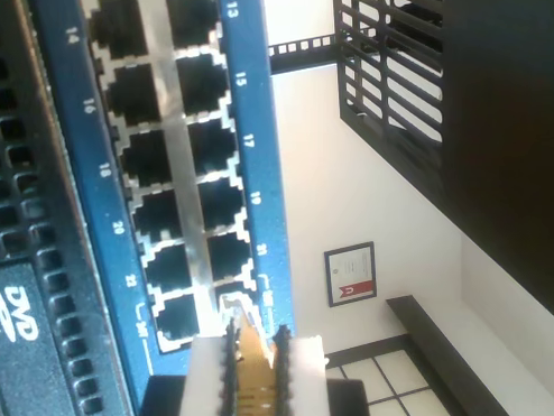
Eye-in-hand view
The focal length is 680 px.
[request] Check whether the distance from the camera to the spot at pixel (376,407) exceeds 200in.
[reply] no
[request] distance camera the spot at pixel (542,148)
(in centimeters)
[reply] 32.2cm
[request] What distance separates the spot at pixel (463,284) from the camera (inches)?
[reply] 171.1in
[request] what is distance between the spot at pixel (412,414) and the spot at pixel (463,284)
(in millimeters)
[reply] 1034mm
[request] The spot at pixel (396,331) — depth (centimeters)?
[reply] 436.7cm
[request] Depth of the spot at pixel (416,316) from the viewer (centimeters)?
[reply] 422.1cm
